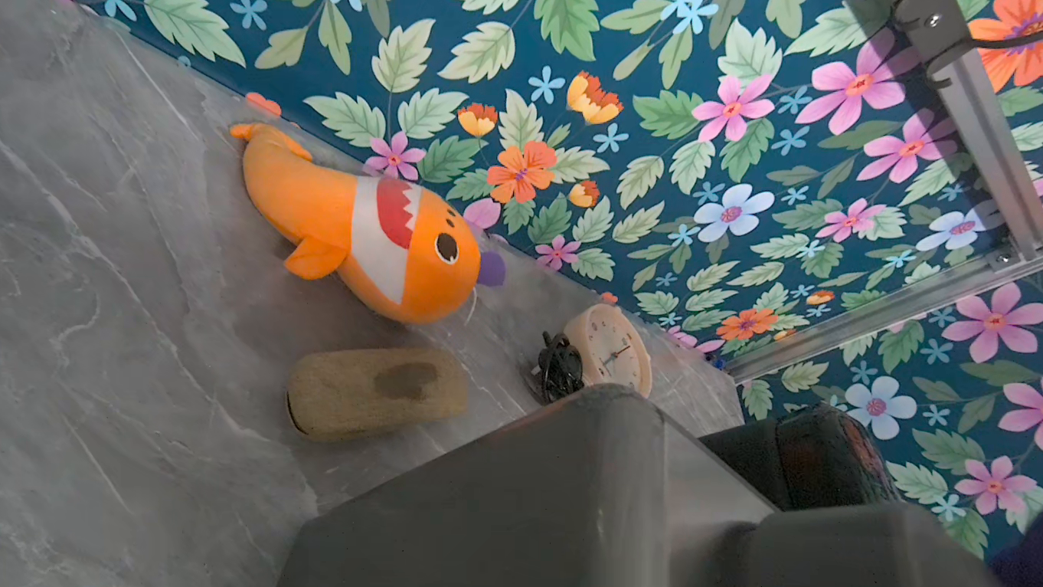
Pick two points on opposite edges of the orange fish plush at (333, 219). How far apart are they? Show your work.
Actual span ≈ 19.8 cm
Edge pixels: (244, 178), (475, 284)
Apparent span = √((475 - 244)² + (284 - 178)²) = 254 px
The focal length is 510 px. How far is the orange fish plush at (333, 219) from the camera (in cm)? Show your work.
Depth = focal length × actual span / apparent span = 510 × 19.8 / 254 = 39.8 cm
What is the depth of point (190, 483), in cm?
32.2
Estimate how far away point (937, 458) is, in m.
0.702
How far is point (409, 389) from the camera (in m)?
0.407
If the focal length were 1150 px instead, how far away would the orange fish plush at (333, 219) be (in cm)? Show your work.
Depth = focal length × actual span / apparent span = 1150 × 19.8 / 254 = 89.6 cm
